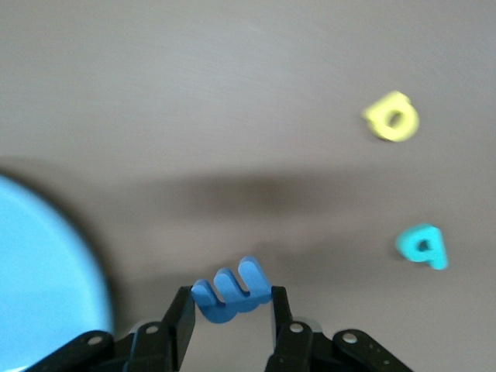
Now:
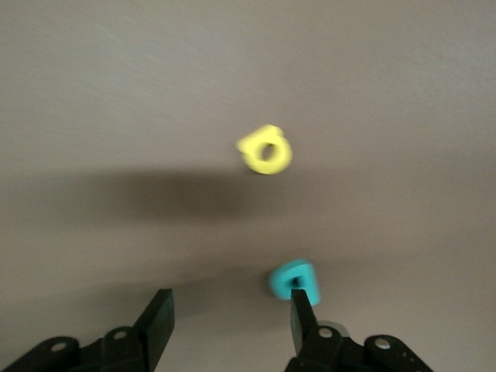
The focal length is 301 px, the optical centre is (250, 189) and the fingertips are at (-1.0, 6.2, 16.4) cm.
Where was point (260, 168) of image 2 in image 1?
[387, 135]
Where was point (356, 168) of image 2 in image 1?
[488, 130]
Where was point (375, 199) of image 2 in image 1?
out of view
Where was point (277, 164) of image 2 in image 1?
[406, 130]
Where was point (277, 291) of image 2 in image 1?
[405, 252]
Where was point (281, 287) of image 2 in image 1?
[410, 249]
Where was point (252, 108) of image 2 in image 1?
[377, 78]
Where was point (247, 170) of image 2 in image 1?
[373, 137]
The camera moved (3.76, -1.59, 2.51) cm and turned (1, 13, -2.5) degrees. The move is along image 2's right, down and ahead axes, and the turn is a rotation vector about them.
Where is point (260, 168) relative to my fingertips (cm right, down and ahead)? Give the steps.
Match in image 1: (387, 135)
Lens distortion: small
Corrected for the turn = (387, 135) rotated by (-1, -13, 2.5) degrees = (313, 148)
Shift in x = 313 - 260 = 53 px
Pixels from centre = 313 - 250 = 63 px
Depth = (focal length · move right - pixels from centre · move ahead) / shift = (301 · 3.76 - 63 · 2.51) / 53 = (1131.76 - 158.13) / 53 = 973.63 / 53 = 18.4 cm
Right of the camera = (x - centre x) · depth / focal length = (260 - 250) · 18.4 / 301 = 0.6 cm
Down from the camera = (y - centre y) · depth / focal length = (168 - 189) · 18.4 / 301 = -1.3 cm
From the fingertips = (right, down, depth) - fingertips = (0.6, -1.3, 18.4) - (-1.0, 6.2, 16.4) = (1.6, -7.5, 2.0) cm
Would the fingertips close on that exact spot? no
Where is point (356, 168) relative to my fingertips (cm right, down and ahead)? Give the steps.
Match in image 1: (488, 130)
Lens distortion: small, but the point shifts too little to triangulate reliably
Depth by eye ≈ 19.8 cm
Right of the camera = (x - centre x) · depth / focal length = (356 - 250) · 19.8 / 301 = 7.0 cm
Down from the camera = (y - centre y) · depth / focal length = (168 - 189) · 19.8 / 301 = -1.4 cm
From the fingertips = (right, down, depth) - fingertips = (7.0, -1.4, 19.8) - (-1.0, 6.2, 16.4) = (8.0, -7.6, 3.4) cm
Would the fingertips close on that exact spot? no
